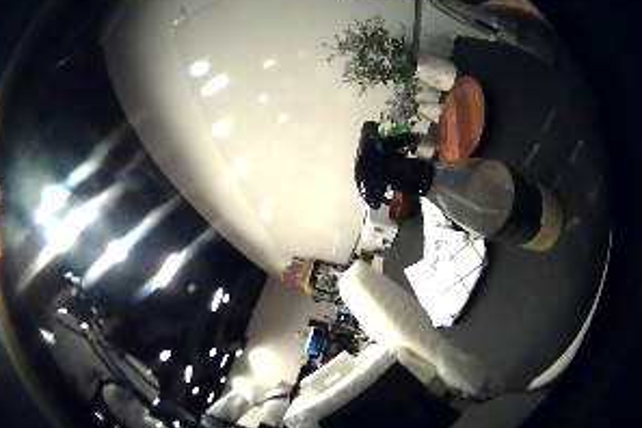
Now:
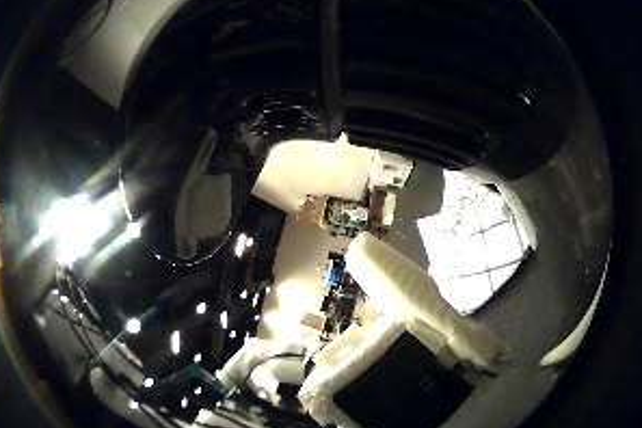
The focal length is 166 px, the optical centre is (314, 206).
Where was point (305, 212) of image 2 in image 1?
[291, 274]
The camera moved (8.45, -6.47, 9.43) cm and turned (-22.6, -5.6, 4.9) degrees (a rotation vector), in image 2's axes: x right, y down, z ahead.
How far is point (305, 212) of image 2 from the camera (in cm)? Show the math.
In image 1: (291, 274)
Lens distortion: small
Corrected for the turn = (291, 274) rotated by (22.6, 5.6, -4.9) degrees = (311, 206)
Disparity in x = 311 − 305 = 6 px, too small to triangulate
Depth by eye ≈ 290.4 cm
